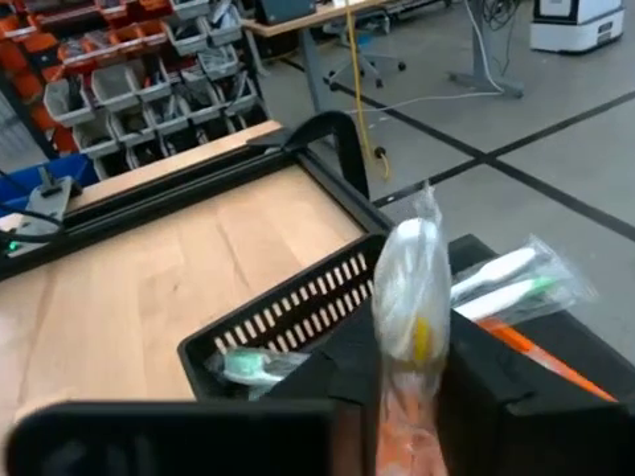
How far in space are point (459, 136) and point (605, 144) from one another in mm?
728

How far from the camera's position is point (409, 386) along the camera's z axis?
3.25 inches

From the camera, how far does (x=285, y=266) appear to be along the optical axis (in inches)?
15.20

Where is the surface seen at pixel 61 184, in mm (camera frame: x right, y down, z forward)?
(-347, -73, 614)

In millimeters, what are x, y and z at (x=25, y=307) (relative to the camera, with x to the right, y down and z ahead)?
(-280, 67, 437)

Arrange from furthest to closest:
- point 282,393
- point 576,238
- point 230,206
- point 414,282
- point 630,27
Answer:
1. point 630,27
2. point 576,238
3. point 230,206
4. point 414,282
5. point 282,393

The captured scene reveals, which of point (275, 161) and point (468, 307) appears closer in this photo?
point (468, 307)

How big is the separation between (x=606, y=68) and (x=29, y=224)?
10.690ft

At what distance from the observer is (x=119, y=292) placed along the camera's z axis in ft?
1.370

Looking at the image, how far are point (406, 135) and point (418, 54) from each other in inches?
65.36

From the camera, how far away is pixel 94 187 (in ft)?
2.125

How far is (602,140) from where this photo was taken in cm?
198.2

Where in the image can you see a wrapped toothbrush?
(406, 299)

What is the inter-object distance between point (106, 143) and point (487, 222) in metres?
1.697

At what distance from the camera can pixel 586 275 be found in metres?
1.351

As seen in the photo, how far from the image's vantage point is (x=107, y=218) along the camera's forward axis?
1.680ft

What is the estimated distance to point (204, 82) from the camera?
1997mm
